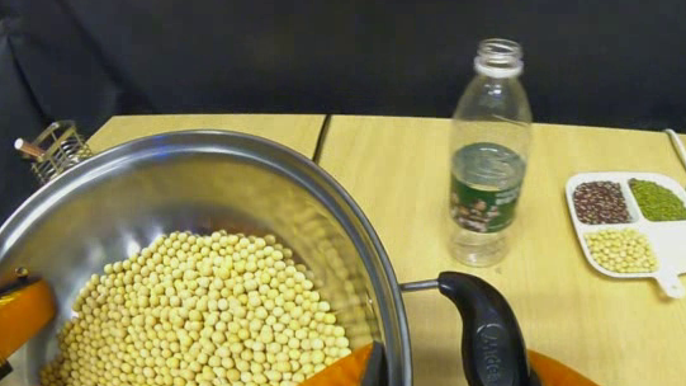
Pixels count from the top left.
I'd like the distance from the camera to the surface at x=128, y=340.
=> About 19.9 cm.
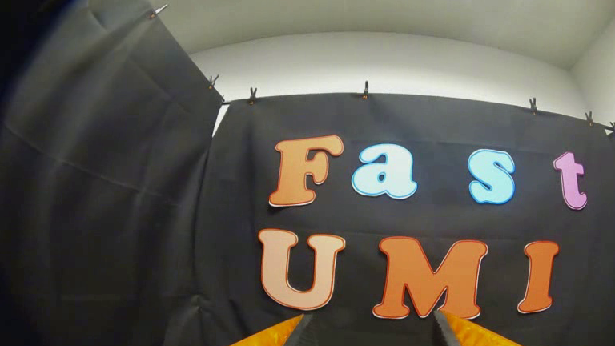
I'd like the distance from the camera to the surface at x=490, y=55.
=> About 166.5 cm.
